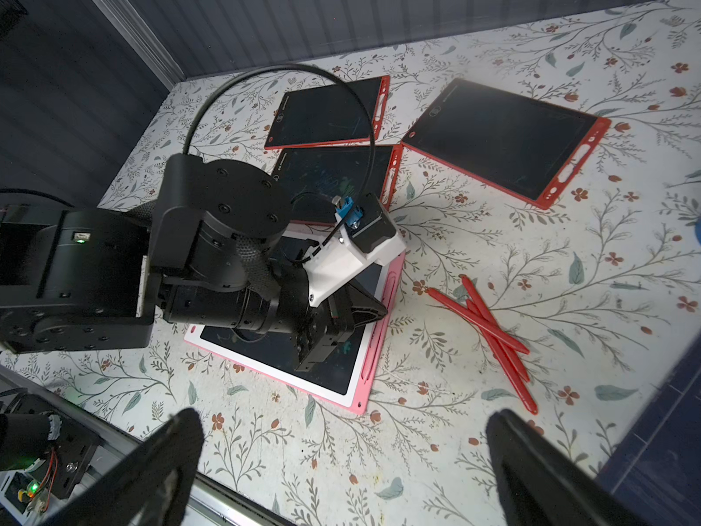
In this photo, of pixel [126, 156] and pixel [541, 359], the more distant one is pixel [126, 156].
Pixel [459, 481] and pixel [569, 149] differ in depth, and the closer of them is pixel [459, 481].
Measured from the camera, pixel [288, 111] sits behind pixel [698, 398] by 13.4 inches.
